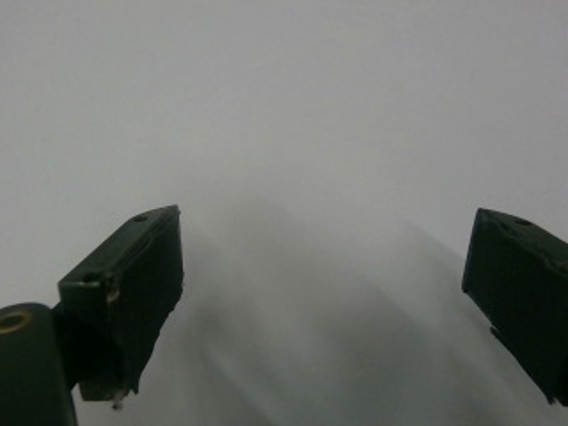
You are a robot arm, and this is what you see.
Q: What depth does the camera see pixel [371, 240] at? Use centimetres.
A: 15
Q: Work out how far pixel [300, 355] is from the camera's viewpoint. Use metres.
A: 0.13
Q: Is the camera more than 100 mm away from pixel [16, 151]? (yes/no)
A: Yes.
